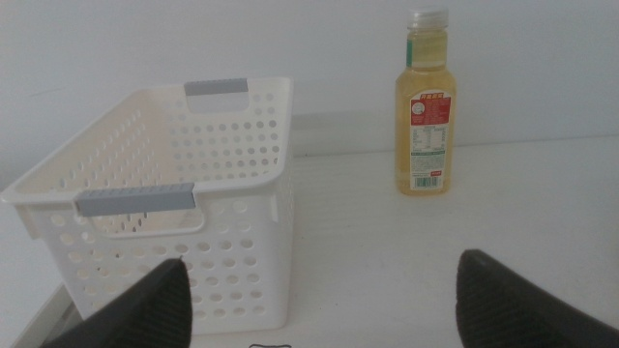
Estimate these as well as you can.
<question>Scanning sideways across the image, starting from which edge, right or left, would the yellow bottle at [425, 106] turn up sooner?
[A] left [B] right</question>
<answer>B</answer>
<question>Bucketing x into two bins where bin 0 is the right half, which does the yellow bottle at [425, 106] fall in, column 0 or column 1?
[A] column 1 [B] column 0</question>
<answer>B</answer>
